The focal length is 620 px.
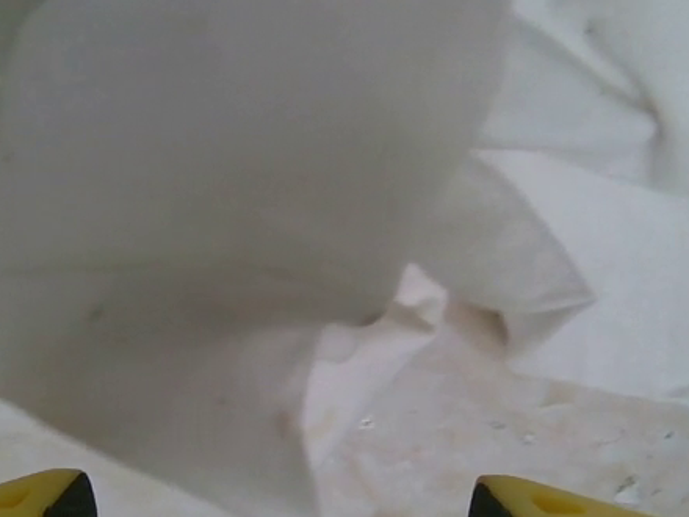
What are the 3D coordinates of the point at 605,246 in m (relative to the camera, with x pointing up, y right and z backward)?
(0.004, 0.083, -0.207)

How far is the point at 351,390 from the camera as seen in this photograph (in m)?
0.178

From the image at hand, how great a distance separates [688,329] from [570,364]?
0.170 feet

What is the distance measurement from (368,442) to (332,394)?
0.093 ft

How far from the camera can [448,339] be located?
0.193 m

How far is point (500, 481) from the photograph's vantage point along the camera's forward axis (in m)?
0.090

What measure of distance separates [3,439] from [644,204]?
0.202 m

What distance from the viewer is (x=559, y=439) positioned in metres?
0.226

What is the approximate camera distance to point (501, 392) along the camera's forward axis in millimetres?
208

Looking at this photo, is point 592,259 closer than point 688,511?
Yes

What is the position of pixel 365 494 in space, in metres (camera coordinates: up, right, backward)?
(-0.076, 0.007, -0.198)

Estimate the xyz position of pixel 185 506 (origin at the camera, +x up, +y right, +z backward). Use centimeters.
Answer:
(-7.2, -4.6, -17.2)

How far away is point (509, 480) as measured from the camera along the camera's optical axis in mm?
90

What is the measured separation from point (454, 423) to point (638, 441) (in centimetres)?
8.7

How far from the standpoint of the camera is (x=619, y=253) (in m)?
0.210

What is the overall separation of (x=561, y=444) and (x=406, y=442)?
0.213ft

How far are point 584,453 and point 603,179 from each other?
0.103 metres

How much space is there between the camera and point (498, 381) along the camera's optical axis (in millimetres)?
206

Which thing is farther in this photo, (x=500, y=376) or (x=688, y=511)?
(x=688, y=511)

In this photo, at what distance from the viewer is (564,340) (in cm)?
21.2
